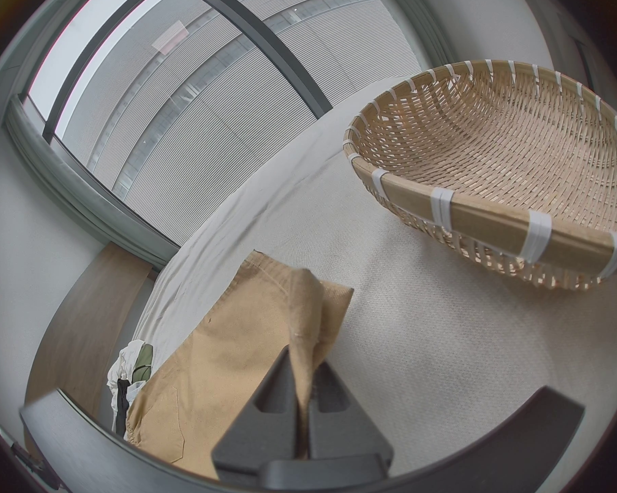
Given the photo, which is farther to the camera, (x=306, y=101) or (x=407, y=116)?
(x=306, y=101)

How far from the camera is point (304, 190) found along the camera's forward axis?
0.324m

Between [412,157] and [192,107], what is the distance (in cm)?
121.2

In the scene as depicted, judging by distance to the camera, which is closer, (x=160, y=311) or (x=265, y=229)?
(x=265, y=229)

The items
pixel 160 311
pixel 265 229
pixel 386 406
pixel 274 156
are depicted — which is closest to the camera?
pixel 386 406

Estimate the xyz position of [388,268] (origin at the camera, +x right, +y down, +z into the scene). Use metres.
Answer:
(0.064, 0.017, 0.133)

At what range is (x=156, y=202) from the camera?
0.942 m

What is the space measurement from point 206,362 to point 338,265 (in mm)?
185

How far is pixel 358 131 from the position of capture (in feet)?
0.470

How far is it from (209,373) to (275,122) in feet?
3.897

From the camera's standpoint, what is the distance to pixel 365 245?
162mm

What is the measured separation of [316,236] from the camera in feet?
0.716

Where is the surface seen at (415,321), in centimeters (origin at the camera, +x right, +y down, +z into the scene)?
(7.0, 4.8, 9.8)

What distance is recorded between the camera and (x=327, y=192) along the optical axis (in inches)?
10.52

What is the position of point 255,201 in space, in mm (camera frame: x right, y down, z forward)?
(-151, -132, 488)

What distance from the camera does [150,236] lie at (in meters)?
0.951

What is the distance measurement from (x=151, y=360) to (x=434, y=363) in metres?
0.638

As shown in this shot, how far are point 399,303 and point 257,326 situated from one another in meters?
0.127

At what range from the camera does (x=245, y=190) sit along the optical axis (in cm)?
72.1

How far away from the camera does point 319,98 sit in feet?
2.693

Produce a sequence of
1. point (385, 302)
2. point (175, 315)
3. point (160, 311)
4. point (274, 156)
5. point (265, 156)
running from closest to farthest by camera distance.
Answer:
point (385, 302) < point (175, 315) < point (160, 311) < point (274, 156) < point (265, 156)

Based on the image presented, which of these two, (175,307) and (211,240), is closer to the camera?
(175,307)

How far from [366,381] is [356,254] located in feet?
0.345
